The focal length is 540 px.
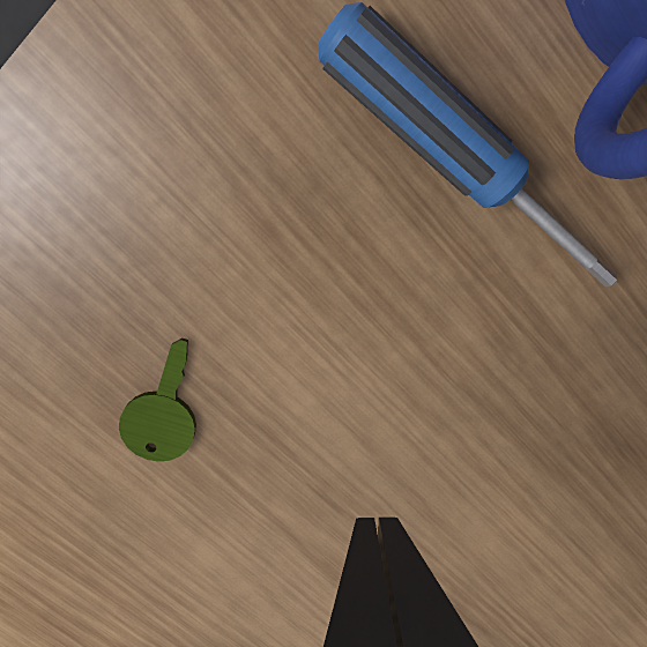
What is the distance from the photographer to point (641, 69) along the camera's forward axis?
140 mm

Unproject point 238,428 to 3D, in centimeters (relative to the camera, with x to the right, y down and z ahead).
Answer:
(-3.1, 3.9, 19.8)

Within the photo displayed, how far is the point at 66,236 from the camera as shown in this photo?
17.5 centimetres

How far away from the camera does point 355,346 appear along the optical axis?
0.622 feet

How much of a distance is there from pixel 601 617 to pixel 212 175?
0.240 metres

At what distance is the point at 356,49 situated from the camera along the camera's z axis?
5.60 inches

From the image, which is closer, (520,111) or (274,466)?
(520,111)

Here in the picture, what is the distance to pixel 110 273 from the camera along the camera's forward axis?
17.9 cm

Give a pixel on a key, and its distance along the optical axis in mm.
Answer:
(161,414), 192 mm

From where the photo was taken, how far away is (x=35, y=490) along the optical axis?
20.4cm

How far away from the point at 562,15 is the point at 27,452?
0.757 feet

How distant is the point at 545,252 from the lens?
181mm

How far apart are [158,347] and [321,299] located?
0.059 metres

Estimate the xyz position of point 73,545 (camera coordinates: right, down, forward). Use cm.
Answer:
(-9.9, 8.8, 21.3)

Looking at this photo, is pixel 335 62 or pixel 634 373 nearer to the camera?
pixel 335 62

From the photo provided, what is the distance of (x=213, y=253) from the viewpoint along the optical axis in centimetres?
17.8

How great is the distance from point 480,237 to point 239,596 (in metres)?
0.172

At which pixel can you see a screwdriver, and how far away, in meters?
[436,119], 0.148 meters

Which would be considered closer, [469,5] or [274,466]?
[469,5]
